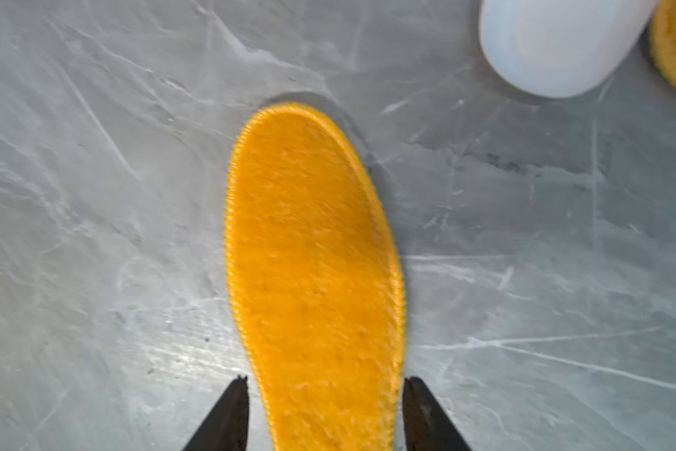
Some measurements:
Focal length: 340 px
gap between jaw tips and the orange insole @ (311, 254)?
a. 6.8 centimetres
b. 11.8 centimetres
a.
